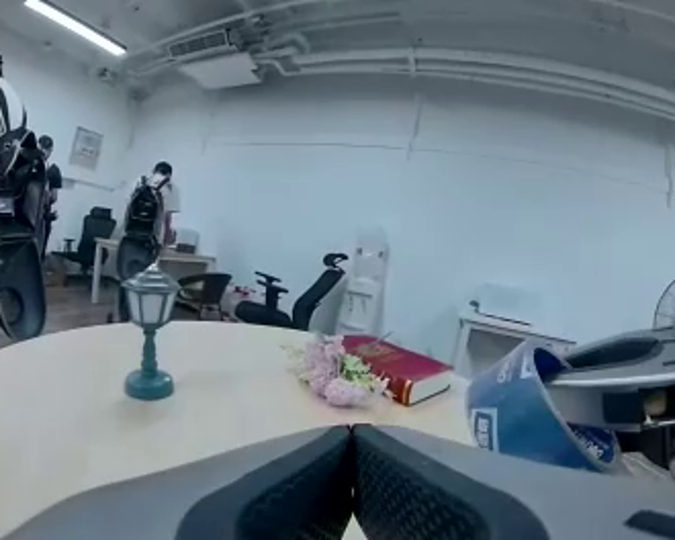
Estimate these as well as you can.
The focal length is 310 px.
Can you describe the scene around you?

I'm facing a pale round table in a white-walled room with exposed pipes along the ceiling. My dark gripper fingers are at the bottom of the view, and several objects are around the tabletop. In the background there are people, office chairs and a desk.

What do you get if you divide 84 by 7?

84 divided by 7 is 12.

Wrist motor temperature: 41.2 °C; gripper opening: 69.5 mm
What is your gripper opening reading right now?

69.5 mm

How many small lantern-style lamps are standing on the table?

One

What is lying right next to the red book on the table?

A bunch of pink flowers

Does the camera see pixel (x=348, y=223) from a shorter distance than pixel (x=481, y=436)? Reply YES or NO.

NO

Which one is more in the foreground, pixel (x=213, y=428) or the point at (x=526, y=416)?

point at (x=526, y=416)

